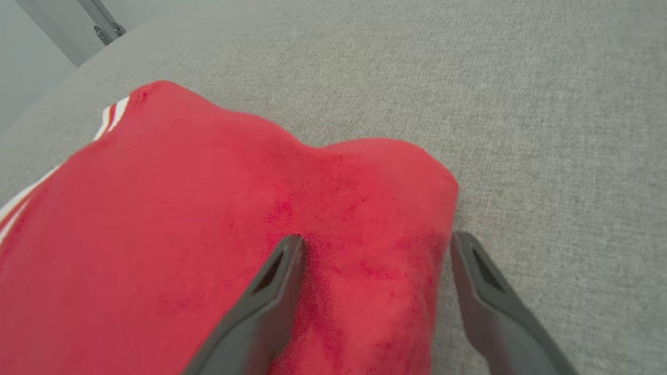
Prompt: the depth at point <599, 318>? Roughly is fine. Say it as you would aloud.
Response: ninety-seven millimetres

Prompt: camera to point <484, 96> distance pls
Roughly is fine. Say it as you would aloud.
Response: one hundred seventy-four millimetres

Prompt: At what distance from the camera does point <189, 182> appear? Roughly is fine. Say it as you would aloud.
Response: one hundred fifty-eight millimetres

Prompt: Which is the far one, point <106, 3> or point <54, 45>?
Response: point <106, 3>

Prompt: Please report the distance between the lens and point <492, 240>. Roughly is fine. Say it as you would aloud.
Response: one hundred twenty-four millimetres

